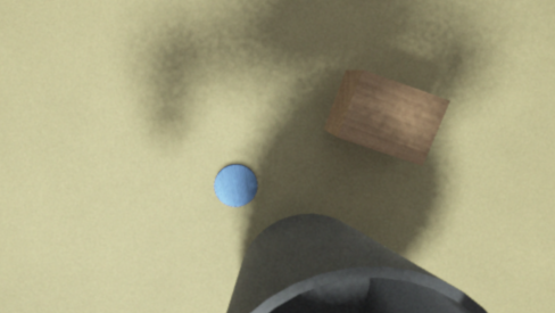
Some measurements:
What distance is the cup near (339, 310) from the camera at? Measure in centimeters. 19.9
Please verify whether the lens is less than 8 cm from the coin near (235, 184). nope
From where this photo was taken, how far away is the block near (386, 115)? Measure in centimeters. 16.4
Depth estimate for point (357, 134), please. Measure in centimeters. 16.4
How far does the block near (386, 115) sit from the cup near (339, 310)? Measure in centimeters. 9.1
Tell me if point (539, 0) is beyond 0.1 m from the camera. yep
